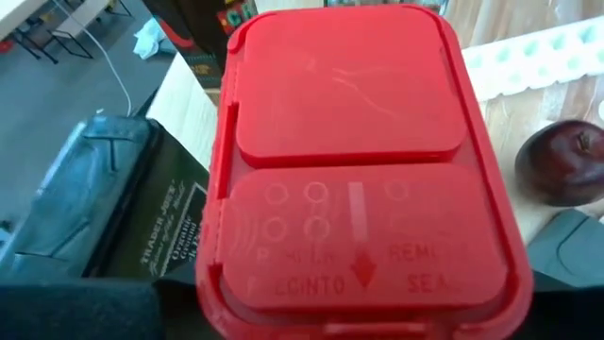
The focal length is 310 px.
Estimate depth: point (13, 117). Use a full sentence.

Along the camera's viewing axis, point (13, 117) is 206.1 centimetres out.

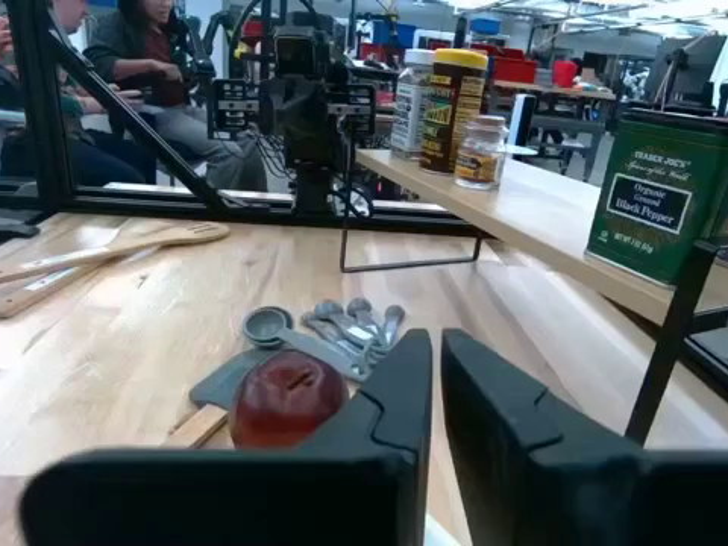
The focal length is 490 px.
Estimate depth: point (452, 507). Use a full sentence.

Along the camera's viewing axis, point (452, 507) is 28.0 centimetres out.

